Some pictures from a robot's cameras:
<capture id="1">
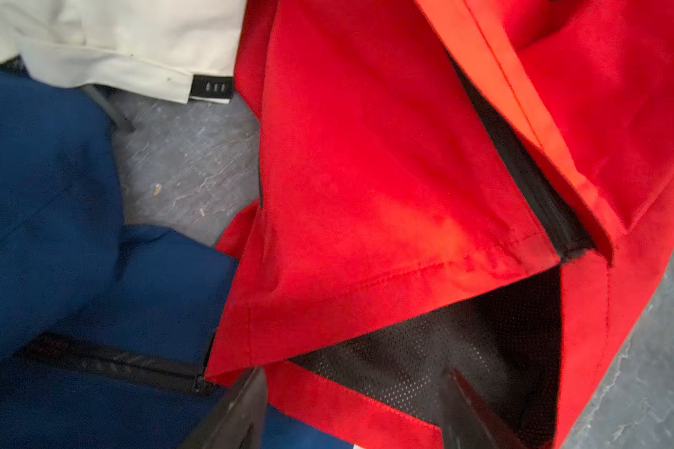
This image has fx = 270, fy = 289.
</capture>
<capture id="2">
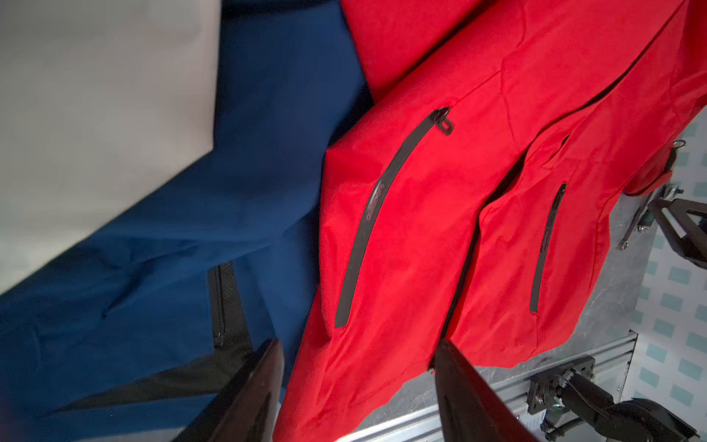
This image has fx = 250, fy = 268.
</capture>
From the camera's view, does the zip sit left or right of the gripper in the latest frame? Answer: right
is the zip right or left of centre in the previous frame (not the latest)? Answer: left
